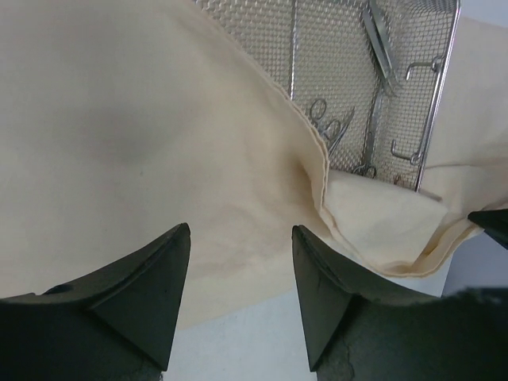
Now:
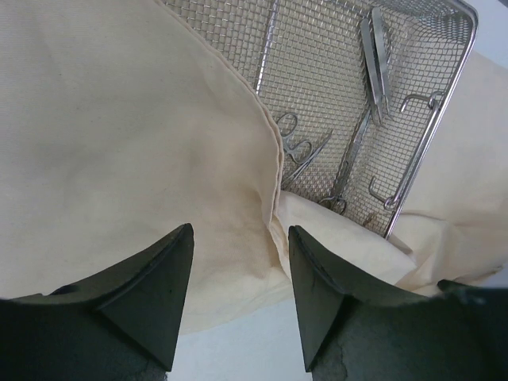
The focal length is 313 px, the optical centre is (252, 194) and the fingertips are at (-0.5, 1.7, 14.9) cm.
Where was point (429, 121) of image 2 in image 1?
[435, 83]
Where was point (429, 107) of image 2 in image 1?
[433, 70]
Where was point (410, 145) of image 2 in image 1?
[423, 106]
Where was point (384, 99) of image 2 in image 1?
[392, 72]
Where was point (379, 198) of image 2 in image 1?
[404, 157]
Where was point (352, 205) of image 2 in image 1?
[381, 170]
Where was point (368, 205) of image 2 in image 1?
[395, 166]
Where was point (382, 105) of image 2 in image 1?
[391, 77]
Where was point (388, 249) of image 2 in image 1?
[420, 201]
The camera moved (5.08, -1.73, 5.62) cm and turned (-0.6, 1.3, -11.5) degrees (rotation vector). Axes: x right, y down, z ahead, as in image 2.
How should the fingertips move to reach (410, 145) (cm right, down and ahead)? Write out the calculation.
In image 1: (423, 106)
Lens distortion: small
With the camera's turn undone = (423, 106) rotated by (0.6, -1.3, 11.5) degrees = (429, 138)
Disparity in x = 429 − 410 = 19 px
Pixels from centre = 429 − 252 = 177 px
Depth = (focal length × move right − pixels from centre × move ahead) / disparity = (313 × 5.08 − 177 × 5.62) / 19 = (1590.04 − 994.74) / 19 = 595.3 / 19 = 31.3 cm
Right of the camera ≈ 16.0 cm
Down from the camera ≈ -4.9 cm
From the fingertips = (right, down, depth) − fingertips = (16.0, -4.9, 31.3) − (-0.5, 1.7, 14.9) = (16.5, -6.6, 16.4) cm
If I closed now, would that point be between the fingertips? no
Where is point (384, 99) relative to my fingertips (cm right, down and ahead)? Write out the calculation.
In image 1: (392, 72)
Lens distortion: small
With the camera's turn undone = (392, 72) rotated by (0.6, -1.3, 11.5) degrees = (406, 99)
Disparity in x = 406 − 384 = 22 px
Pixels from centre = 406 − 252 = 154 px
Depth = (focal length × move right − pixels from centre × move ahead) / disparity = (313 × 5.08 − 154 × 5.62) / 22 = (1590.04 − 865.48) / 22 = 724.56 / 22 = 32.9 cm
Right of the camera ≈ 14.1 cm
Down from the camera ≈ -10.0 cm
From the fingertips = (right, down, depth) − fingertips = (14.1, -10.0, 32.9) − (-0.5, 1.7, 14.9) = (14.6, -11.7, 18.0) cm
If I closed now, would that point be between the fingertips? no
